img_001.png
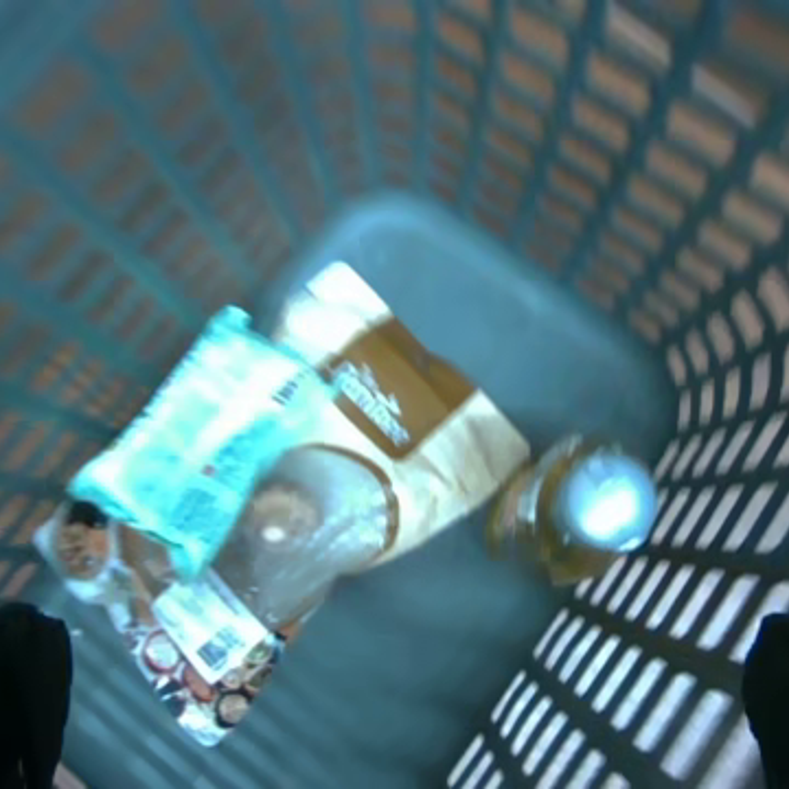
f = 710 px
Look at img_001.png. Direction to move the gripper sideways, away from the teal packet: right.
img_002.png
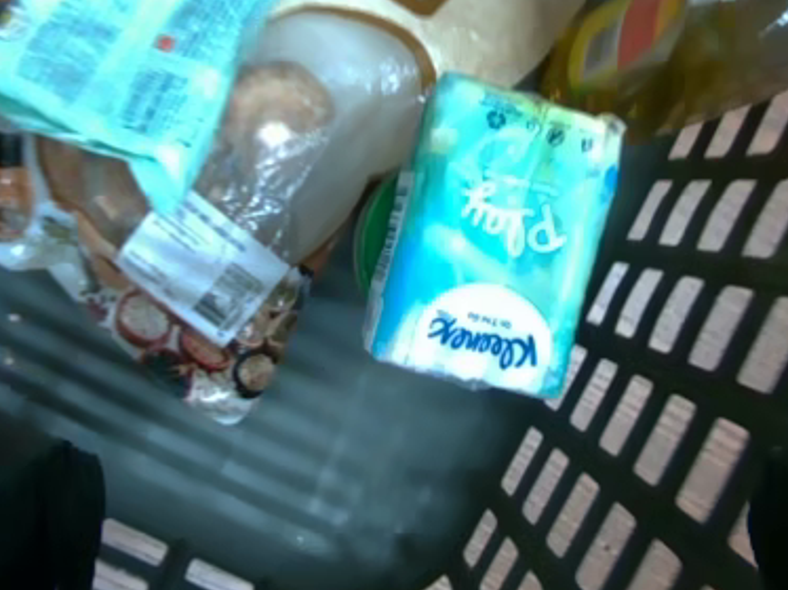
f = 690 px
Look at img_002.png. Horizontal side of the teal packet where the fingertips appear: right
